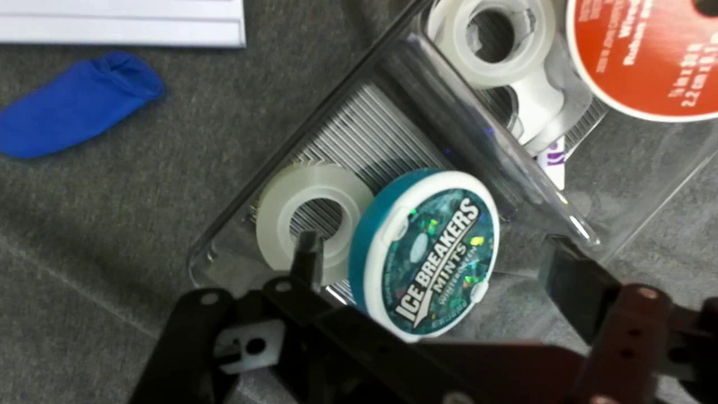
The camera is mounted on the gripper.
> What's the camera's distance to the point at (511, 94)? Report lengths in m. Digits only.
0.205
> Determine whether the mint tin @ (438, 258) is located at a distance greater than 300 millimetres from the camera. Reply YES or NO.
NO
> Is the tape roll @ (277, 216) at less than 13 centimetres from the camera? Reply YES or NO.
NO
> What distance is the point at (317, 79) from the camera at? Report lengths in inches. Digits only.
7.4
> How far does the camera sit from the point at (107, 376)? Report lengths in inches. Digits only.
7.7
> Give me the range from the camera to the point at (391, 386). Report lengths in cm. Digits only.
7.3
